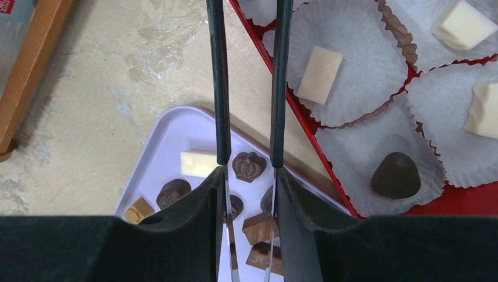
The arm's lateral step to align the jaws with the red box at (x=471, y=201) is 0.142m right.
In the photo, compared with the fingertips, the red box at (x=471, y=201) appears lower.
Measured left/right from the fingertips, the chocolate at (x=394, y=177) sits 0.100m right.
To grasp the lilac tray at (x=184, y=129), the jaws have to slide left.
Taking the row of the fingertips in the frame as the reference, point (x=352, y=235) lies below it.
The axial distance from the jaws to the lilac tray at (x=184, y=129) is 0.072m.
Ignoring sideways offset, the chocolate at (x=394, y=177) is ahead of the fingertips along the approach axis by 0.011m.
